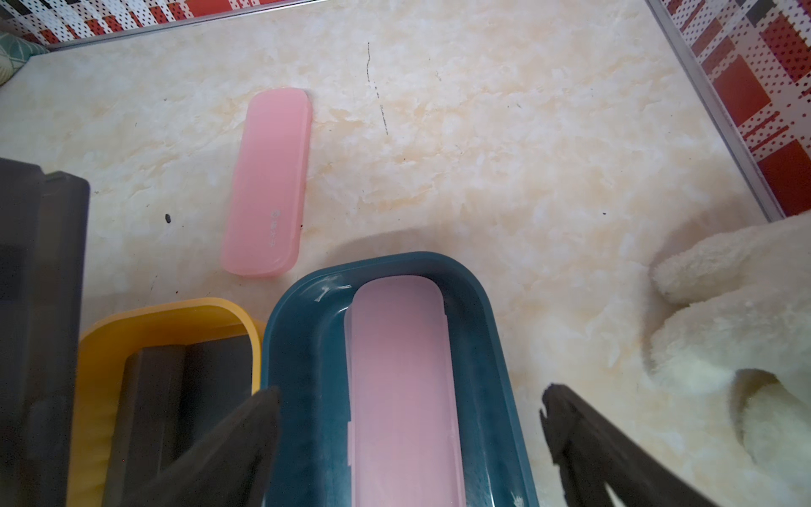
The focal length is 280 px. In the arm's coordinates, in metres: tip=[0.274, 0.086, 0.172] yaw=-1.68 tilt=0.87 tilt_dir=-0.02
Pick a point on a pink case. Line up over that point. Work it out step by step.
Pink case: at (399, 373)
Going straight down, the gripper lands at: (432, 395)
Gap right in the image ≈ -0.025 m
Gap up in the image ≈ 0.013 m
Image right, in the arm's axes = (cos(yaw), sin(yaw)) = (cos(-1.68), sin(-1.68)) = (-0.109, -0.994)
Image up, in the arm's axes = (-sin(yaw), cos(yaw)) = (0.994, -0.109)
Move = gap right × image right + gap up × image up = -0.025 × (-0.109, -0.994) + 0.013 × (0.994, -0.109) = (0.016, 0.023) m
New position = tip + move = (0.274, 0.086) + (0.016, 0.023) = (0.290, 0.109) m
Distance to move = √(0.016² + 0.023²) = 0.028 m
Already lined up (within 0.02 m)? 0.028 ≥ 0.02, so no
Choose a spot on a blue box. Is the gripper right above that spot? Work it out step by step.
Blue box: at (487, 317)
Going straight down, the gripper lands at: (432, 395)
Gap right in the image ≈ 0.041 m
Gap up in the image ≈ 0.048 m
Image right, in the arm's axes = (cos(yaw), sin(yaw)) = (cos(-1.68), sin(-1.68)) = (-0.109, -0.994)
Image up, in the arm's axes = (-sin(yaw), cos(yaw)) = (0.994, -0.109)
Move = gap right × image right + gap up × image up = 0.041 × (-0.109, -0.994) + 0.048 × (0.994, -0.109) = (0.043, -0.046) m
New position = tip + move = (0.274, 0.086) + (0.043, -0.046) = (0.317, 0.040) m
Distance to move = √(0.043² + (-0.046)²) = 0.063 m
Lined up (within 0.02 m)? 0.063 ≥ 0.02, so no
